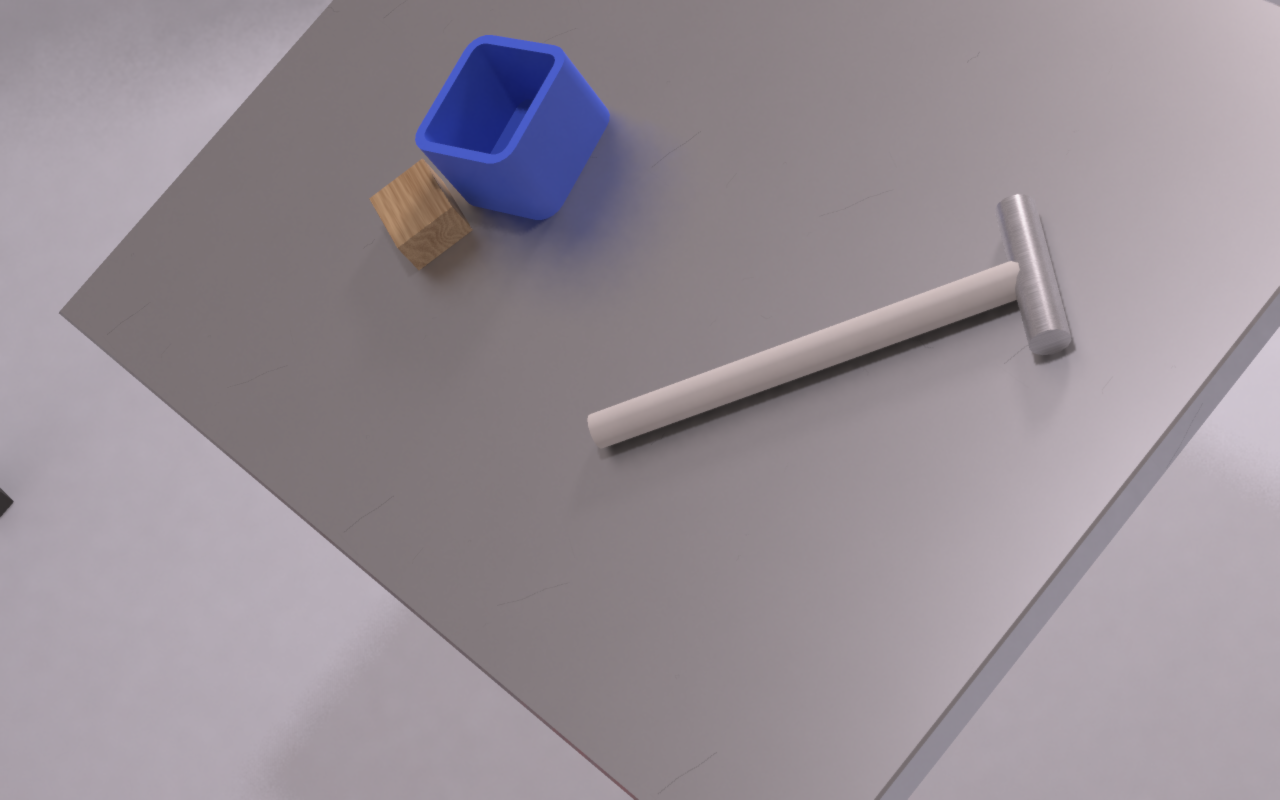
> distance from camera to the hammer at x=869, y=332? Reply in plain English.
The camera sees the hammer at x=869, y=332 at a depth of 4.7 feet.
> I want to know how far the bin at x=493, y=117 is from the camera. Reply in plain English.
The camera is separated from the bin at x=493, y=117 by 5.6 feet.
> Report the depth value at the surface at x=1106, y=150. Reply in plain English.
The camera is separated from the surface at x=1106, y=150 by 4.8 feet.
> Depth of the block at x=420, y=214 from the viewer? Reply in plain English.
The block at x=420, y=214 has a depth from the camera of 5.5 feet.
